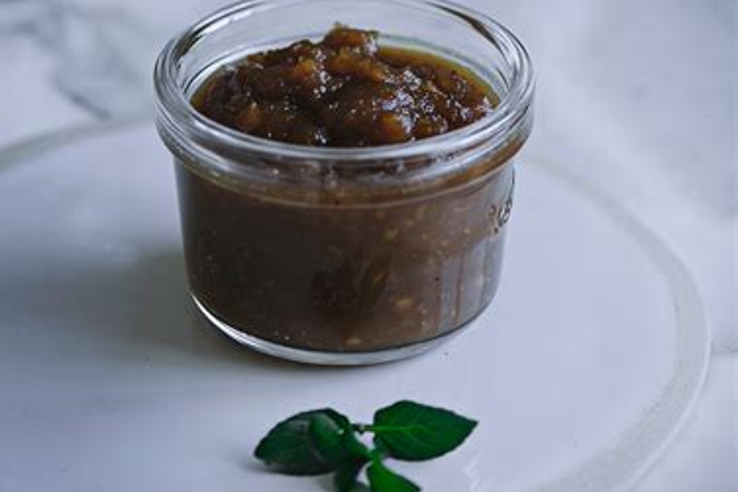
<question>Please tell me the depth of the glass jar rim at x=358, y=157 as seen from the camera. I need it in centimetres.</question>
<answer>Close to 61.0 cm.</answer>
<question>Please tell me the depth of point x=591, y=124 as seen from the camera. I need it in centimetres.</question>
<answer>Close to 71.7 cm.</answer>
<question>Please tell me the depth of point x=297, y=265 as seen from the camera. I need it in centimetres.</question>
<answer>Close to 61.9 cm.</answer>
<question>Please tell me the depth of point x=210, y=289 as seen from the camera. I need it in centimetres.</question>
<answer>Close to 63.3 cm.</answer>
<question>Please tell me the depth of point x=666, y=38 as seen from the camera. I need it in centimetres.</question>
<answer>Close to 75.2 cm.</answer>
